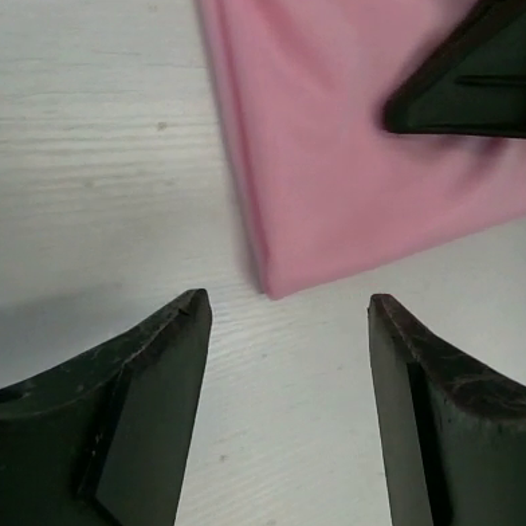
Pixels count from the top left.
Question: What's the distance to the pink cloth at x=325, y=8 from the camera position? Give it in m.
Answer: 0.225

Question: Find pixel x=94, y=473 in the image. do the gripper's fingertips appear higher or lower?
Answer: Higher.

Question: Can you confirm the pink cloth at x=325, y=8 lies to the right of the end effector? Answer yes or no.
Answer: Yes.

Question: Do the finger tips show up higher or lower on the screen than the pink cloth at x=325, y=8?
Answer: Lower.

